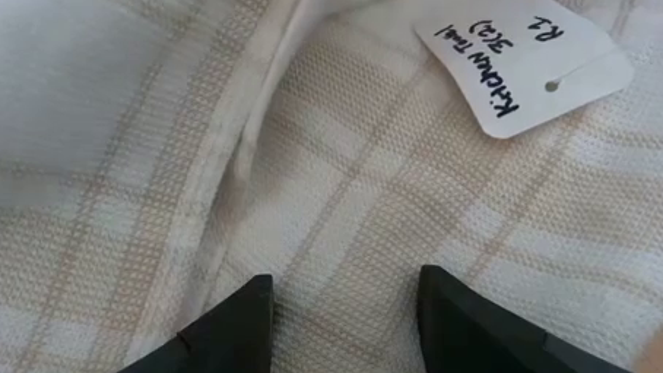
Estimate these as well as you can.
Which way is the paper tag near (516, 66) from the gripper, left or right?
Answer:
right
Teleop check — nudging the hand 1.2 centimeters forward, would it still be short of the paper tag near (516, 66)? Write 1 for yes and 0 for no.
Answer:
1
